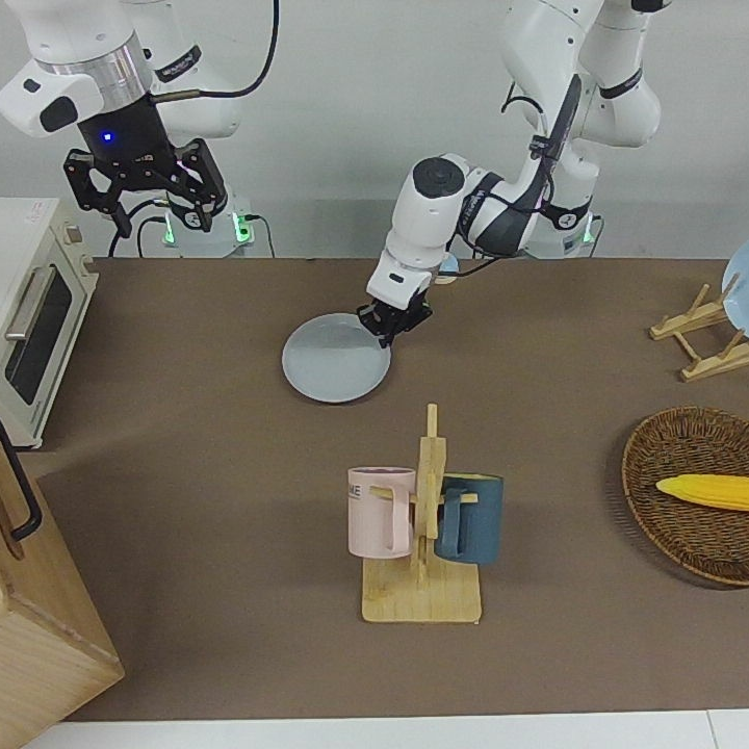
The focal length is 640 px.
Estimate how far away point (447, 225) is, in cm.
85.3
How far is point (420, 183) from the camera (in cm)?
82.3
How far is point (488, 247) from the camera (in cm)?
90.9
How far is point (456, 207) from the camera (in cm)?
84.2
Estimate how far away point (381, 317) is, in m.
1.030
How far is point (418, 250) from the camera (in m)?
0.883
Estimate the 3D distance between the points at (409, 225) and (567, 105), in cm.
26.1
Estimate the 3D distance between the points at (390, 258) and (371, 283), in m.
0.046
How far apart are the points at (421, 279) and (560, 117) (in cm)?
28.2
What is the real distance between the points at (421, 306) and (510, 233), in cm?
22.0
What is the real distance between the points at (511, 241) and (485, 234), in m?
0.038
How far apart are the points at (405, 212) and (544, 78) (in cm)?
25.1
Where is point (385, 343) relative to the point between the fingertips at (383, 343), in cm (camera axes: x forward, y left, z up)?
-1.9, -0.4, -0.1
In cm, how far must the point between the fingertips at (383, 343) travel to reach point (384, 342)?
2.3
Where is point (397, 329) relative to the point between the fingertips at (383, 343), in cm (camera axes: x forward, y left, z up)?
-4.4, -2.5, 2.2
